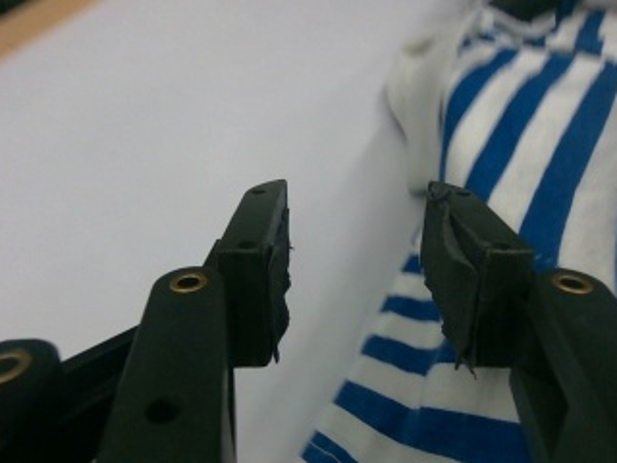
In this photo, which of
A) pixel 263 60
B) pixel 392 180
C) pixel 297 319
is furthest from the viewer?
pixel 263 60

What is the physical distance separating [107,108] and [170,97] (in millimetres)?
39

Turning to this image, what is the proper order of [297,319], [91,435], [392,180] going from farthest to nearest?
[392,180] → [297,319] → [91,435]

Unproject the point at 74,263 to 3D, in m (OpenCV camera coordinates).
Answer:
(-0.108, 0.015, 0.198)

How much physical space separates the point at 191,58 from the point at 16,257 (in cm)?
16.0

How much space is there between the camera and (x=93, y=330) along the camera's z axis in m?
0.178

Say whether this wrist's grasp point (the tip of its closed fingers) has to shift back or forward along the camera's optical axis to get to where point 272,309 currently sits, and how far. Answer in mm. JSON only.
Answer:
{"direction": "back", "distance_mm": 29}

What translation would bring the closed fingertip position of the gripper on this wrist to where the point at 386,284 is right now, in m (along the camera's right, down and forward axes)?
(0.018, 0.020, 0.063)

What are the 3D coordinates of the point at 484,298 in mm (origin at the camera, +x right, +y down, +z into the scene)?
(33, 13, 78)

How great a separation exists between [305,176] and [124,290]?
0.099m

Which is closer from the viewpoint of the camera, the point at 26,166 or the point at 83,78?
the point at 26,166

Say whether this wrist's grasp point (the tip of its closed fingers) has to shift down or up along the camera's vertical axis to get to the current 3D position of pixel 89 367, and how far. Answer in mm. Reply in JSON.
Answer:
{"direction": "down", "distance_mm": 19}

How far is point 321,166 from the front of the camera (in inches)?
8.40

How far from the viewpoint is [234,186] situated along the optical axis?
0.212 m

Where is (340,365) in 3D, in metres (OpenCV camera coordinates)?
(0.012, 0.051, 0.158)

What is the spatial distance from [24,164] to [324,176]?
0.556 ft

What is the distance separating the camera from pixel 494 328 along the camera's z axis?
0.259ft

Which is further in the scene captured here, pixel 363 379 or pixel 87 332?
pixel 87 332

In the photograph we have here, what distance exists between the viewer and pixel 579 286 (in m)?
0.074

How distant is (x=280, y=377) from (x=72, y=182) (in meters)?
0.157

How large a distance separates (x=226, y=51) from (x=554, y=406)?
276 mm

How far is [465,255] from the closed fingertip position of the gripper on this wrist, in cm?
3.2

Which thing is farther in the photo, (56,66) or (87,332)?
(56,66)

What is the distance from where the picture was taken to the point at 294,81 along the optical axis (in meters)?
0.253

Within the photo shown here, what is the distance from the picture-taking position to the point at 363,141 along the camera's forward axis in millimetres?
220

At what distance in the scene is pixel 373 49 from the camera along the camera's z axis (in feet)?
0.863

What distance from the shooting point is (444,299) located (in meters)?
0.091
